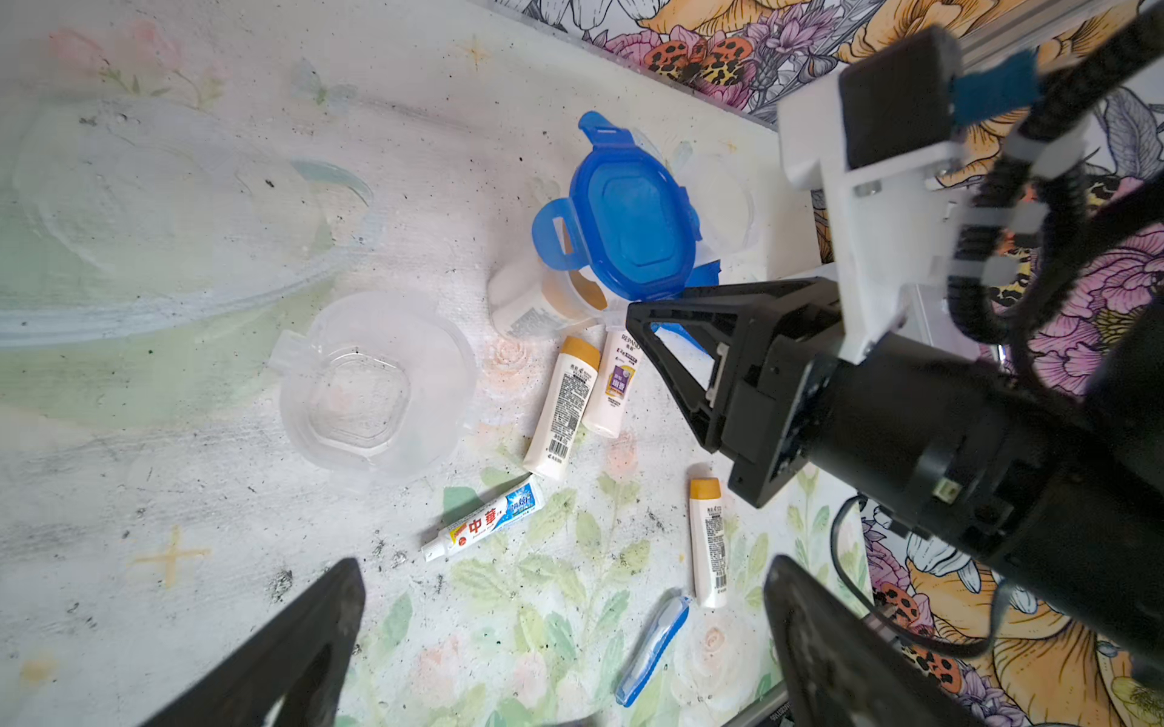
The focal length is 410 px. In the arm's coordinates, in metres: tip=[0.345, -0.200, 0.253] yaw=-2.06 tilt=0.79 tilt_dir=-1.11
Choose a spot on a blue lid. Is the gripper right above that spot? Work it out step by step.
Blue lid: at (628, 218)
Going straight down, the gripper lands at: (403, 471)
Gap right in the image ≈ 0.083 m
Gap up in the image ≈ 0.137 m
Image right, in the arm's axes = (cos(yaw), sin(yaw)) = (cos(-2.06), sin(-2.06)) = (-0.470, -0.883)
Image up, in the arm's axes = (-sin(yaw), cos(yaw)) = (0.883, -0.470)
Move = gap right × image right + gap up × image up = 0.083 × (-0.470, -0.883) + 0.137 × (0.883, -0.470) = (0.082, -0.138) m
Target = tip + move = (0.345, -0.200) + (0.082, -0.138) = (0.427, -0.338) m
Distance to move = √(0.082² + (-0.138)²) = 0.161 m
Lined up (within 0.02 m)? 0.161 ≥ 0.02, so no
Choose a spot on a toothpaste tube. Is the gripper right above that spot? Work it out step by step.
Toothpaste tube: at (523, 501)
Going straight down, the gripper lands at: (403, 471)
Gap right in the image ≈ 0.094 m
Gap up in the image ≈ -0.028 m
Image right, in the arm's axes = (cos(yaw), sin(yaw)) = (cos(-2.06), sin(-2.06)) = (-0.470, -0.883)
Image up, in the arm's axes = (-sin(yaw), cos(yaw)) = (0.883, -0.470)
Move = gap right × image right + gap up × image up = 0.094 × (-0.470, -0.883) + (-0.028) × (0.883, -0.470) = (-0.069, -0.070) m
Target = tip + move = (0.345, -0.200) + (-0.069, -0.070) = (0.276, -0.270) m
Distance to move = √((-0.069)² + (-0.070)²) = 0.098 m
Lined up (within 0.02 m)? 0.098 ≥ 0.02, so no
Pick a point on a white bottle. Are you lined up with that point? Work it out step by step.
White bottle: at (709, 543)
Going straight down, the gripper lands at: (403, 471)
Gap right in the image ≈ 0.299 m
Gap up in the image ≈ -0.085 m
Image right, in the arm's axes = (cos(yaw), sin(yaw)) = (cos(-2.06), sin(-2.06)) = (-0.470, -0.883)
Image up, in the arm's axes = (-sin(yaw), cos(yaw)) = (0.883, -0.470)
Move = gap right × image right + gap up × image up = 0.299 × (-0.470, -0.883) + (-0.085) × (0.883, -0.470) = (-0.216, -0.224) m
Target = tip + move = (0.345, -0.200) + (-0.216, -0.224) = (0.129, -0.424) m
Distance to move = √((-0.216)² + (-0.224)²) = 0.311 m
Lined up (within 0.02 m)? 0.311 ≥ 0.02, so no
